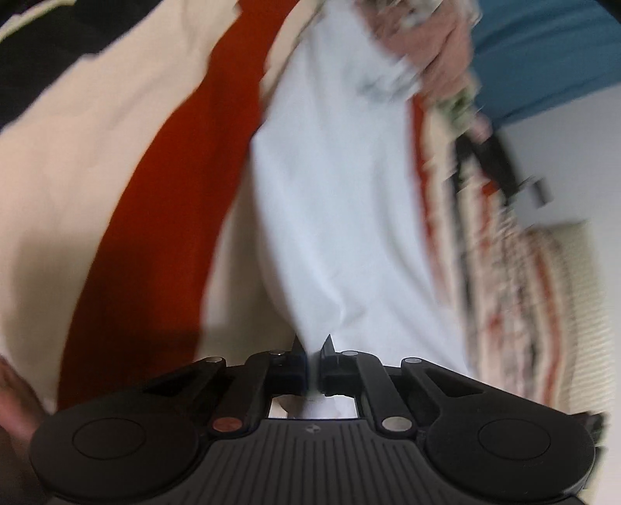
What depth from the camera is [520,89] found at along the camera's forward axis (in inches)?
52.14

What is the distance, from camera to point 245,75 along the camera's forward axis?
24.1cm

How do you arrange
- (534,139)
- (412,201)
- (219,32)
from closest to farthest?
(219,32) < (412,201) < (534,139)

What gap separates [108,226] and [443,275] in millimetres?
493

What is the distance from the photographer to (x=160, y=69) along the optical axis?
0.183 meters

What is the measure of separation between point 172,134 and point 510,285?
1.090 m

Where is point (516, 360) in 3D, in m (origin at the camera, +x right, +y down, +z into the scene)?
(0.703, 0.313, 0.787)

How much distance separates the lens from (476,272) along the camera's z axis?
2.055 ft

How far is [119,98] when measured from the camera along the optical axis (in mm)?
159

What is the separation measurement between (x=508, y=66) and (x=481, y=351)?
6.100 ft

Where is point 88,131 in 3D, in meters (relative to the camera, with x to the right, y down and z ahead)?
(-0.163, -0.100, 0.141)

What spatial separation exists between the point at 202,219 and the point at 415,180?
39.2cm

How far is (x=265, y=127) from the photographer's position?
0.796ft

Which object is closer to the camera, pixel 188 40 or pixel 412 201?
pixel 188 40

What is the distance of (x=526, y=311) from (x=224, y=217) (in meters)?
1.291

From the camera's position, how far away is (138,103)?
0.171 m

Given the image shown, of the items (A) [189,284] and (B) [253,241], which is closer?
(A) [189,284]

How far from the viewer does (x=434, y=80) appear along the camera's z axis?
0.974 meters

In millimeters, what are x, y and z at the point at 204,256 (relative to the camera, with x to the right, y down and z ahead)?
(-78, -10, 194)

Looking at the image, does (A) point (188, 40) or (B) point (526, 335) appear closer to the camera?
(A) point (188, 40)

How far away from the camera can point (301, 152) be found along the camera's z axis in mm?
252

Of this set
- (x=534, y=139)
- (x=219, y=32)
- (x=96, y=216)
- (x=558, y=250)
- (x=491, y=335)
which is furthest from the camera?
(x=534, y=139)

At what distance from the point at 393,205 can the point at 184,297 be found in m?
0.287
